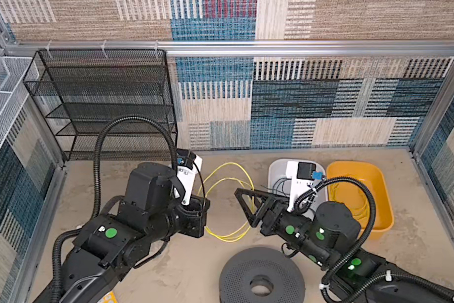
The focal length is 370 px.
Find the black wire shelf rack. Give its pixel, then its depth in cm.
(76, 94), 110.1 cm
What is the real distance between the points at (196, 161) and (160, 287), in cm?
42.2
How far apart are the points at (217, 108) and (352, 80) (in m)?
0.408
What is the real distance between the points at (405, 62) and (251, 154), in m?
0.530
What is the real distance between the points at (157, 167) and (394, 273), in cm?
39.2
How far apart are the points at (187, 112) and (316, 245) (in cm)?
69.9
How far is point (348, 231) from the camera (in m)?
0.562
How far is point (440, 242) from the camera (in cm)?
103.0
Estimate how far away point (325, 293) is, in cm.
60.3
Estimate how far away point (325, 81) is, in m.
1.102
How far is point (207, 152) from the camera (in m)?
1.274
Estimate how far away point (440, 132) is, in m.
1.165
